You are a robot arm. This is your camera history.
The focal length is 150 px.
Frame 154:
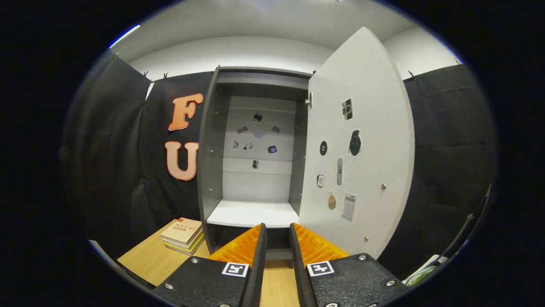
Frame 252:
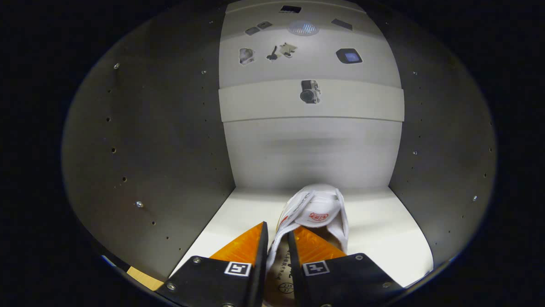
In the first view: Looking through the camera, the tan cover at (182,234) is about 51.4 cm away.
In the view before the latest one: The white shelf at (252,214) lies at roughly 52.0 cm from the camera.
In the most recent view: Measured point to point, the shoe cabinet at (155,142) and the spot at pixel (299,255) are 17.7 cm apart.
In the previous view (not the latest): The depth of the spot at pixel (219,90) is 50.4 cm.
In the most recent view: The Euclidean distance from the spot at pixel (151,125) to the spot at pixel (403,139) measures 36.8 cm.
